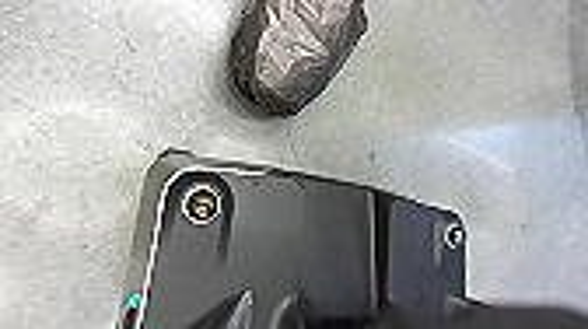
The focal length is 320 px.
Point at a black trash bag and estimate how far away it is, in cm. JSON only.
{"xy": [295, 36], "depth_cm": 60.6}
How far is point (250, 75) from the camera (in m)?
0.63
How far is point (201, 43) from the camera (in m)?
0.73
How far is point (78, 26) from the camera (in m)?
0.64
